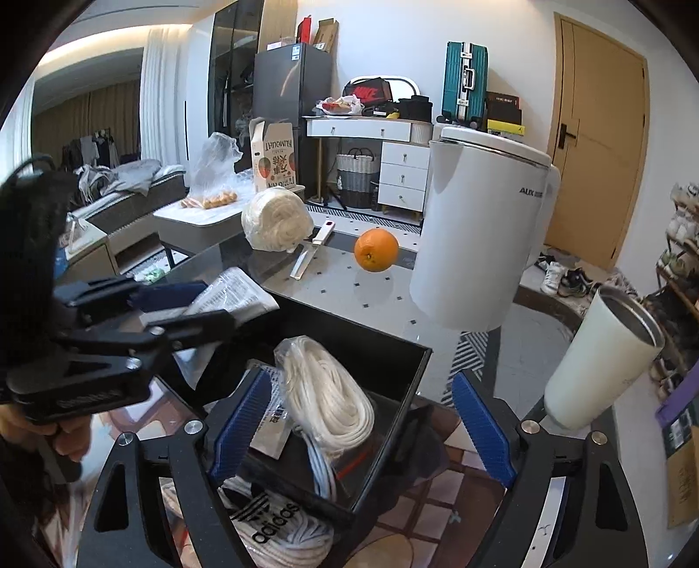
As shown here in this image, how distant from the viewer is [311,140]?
1911mm

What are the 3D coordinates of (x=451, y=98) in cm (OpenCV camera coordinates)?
(56.5, -130.6, 126.8)

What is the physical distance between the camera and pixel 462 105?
1.26 meters

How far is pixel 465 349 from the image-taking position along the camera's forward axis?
0.933 feet

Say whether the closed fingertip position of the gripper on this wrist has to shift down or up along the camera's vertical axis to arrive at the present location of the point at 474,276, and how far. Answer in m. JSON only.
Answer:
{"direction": "up", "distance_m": 0.065}

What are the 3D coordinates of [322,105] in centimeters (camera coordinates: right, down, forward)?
(-30.4, -149.9, 161.5)

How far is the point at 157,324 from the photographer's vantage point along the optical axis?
108 millimetres

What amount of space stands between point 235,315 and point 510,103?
1984 mm

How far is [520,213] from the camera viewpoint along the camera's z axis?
222 millimetres

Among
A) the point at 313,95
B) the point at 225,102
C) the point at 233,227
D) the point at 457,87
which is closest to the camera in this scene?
the point at 233,227

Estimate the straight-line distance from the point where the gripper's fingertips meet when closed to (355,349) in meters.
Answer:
0.07

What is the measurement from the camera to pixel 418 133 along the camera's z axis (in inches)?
59.27

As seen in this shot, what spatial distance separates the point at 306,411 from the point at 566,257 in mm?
2377

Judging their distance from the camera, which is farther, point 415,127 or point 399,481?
point 415,127

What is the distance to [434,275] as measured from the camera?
30.8 cm

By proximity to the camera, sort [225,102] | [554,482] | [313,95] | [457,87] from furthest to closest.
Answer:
[225,102] → [313,95] → [457,87] → [554,482]

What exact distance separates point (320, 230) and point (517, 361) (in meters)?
0.40

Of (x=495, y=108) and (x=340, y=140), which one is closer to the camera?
(x=495, y=108)

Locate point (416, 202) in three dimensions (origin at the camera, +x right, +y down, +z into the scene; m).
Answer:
(0.380, -0.715, 1.790)

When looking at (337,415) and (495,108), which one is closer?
(337,415)

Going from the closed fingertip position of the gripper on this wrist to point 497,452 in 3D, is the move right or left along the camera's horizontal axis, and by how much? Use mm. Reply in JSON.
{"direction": "right", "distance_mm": 41}

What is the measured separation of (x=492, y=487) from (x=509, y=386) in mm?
117

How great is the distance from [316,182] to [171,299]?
2295mm

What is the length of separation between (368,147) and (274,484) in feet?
7.45

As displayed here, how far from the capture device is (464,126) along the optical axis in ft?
4.46

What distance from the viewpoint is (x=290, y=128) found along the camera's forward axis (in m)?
0.99

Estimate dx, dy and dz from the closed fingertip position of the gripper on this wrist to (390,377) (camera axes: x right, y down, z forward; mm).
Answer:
(21, 21, 72)
